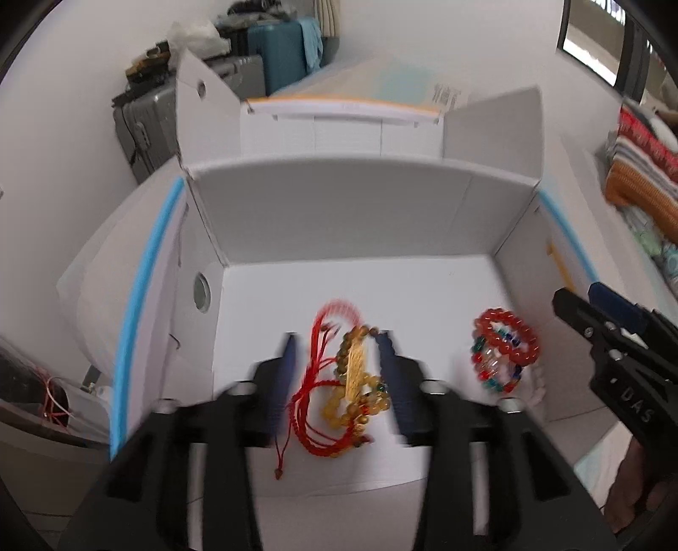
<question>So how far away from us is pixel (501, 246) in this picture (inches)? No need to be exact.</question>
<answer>11 inches</answer>
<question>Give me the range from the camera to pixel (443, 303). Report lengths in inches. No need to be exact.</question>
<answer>10 inches</answer>
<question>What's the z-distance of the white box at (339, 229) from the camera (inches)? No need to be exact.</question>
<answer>9 inches</answer>
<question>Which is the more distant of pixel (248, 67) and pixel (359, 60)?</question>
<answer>pixel (359, 60)</answer>
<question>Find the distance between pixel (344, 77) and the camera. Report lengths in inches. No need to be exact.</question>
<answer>28 inches</answer>
